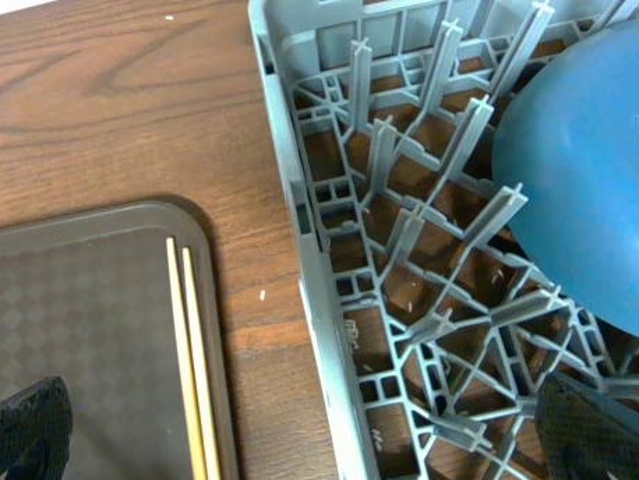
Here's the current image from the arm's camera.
Specify the displacement of the fingertips to the blue plate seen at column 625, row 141, resolved along the gripper's left-right, up-down and forward-back axes. (in inches)
Answer: Right 6.1 in / up 1.1 in / forward 5.9 in.
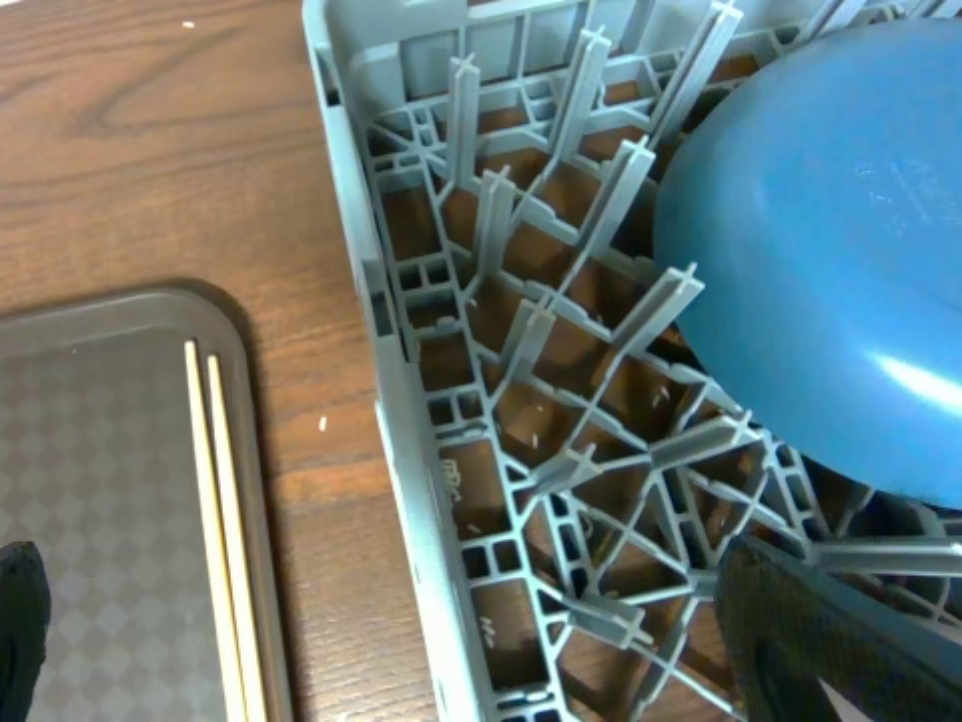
Specify the displacement of the fingertips to the blue plate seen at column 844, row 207, resolved along the gripper's left-right, up-down and forward-back axes. (in inches)
Answer: Right 6.1 in / up 1.1 in / forward 5.9 in.
